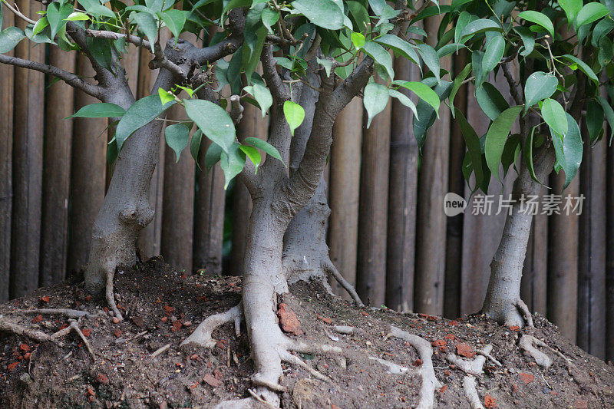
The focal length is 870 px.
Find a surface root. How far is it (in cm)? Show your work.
Location: (474, 370)
Edge pixels: (471, 407), (476, 352)
Size in the image = sqrt((476 - 471)**2 + (407 - 352)**2) = 55 px
Physical size ~ 4.9 cm
Distance = focal length * physical size / size in the image = 870 * 4.9 / 55 = 77.5 cm
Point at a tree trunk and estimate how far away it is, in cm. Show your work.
Location: (126, 199)
Edge pixels: (107, 300), (160, 70)
Size in the image = sqrt((160 - 107)**2 + (300 - 70)**2) = 236 px
Physical size ~ 22.7 cm
Distance = focal length * physical size / size in the image = 870 * 22.7 / 236 = 83.7 cm
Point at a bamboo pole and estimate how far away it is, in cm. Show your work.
Location: (432, 206)
Edge pixels: (427, 311), (439, 19)
Size in the image = sqrt((439 - 427)**2 + (311 - 19)**2) = 292 px
Physical size ~ 39.1 cm
Distance = focal length * physical size / size in the image = 870 * 39.1 / 292 = 116.5 cm
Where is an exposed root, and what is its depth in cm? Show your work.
Location: (60, 312)
Edge pixels: (15, 310), (98, 314)
Size in the image = sqrt((98 - 15)**2 + (314 - 310)**2) = 83 px
Physical size ~ 7.6 cm
Distance = focal length * physical size / size in the image = 870 * 7.6 / 83 = 79.7 cm
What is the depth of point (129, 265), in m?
0.858
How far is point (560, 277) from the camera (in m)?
1.214
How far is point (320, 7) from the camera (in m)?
0.621
